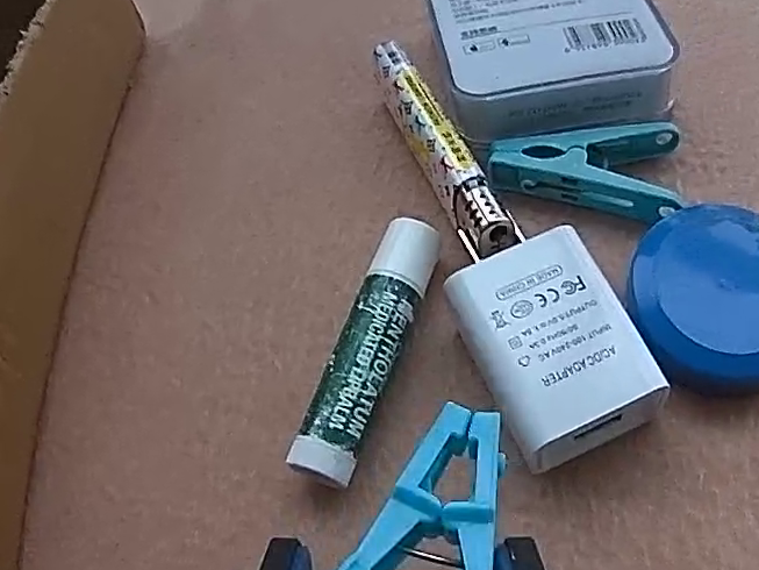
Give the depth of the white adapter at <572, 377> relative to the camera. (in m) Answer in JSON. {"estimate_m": 0.149}
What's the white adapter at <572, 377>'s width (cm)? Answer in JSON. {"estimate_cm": 3.5}
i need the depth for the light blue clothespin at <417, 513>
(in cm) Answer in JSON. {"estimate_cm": 11.8}
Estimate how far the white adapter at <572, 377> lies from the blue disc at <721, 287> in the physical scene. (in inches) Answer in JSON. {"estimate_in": 1.8}
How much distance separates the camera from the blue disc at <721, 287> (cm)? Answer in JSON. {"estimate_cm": 15.9}
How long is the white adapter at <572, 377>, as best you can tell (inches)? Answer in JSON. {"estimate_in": 1.9}
